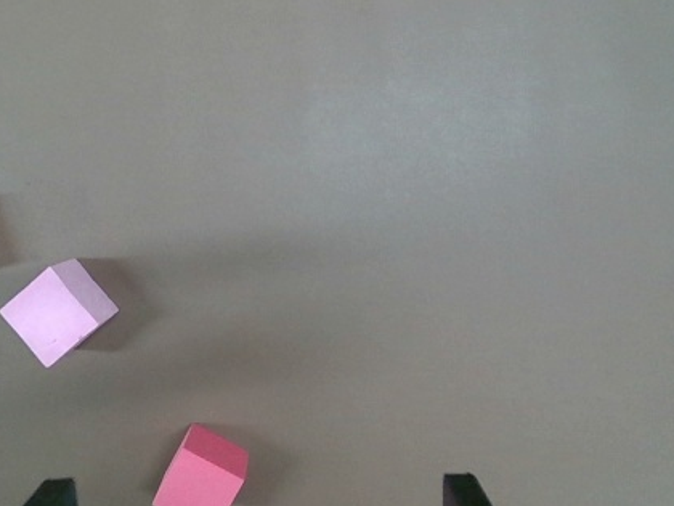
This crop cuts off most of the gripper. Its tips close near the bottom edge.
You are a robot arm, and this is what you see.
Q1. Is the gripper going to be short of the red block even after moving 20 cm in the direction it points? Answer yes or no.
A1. yes

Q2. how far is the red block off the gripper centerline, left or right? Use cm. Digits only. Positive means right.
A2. -7.5

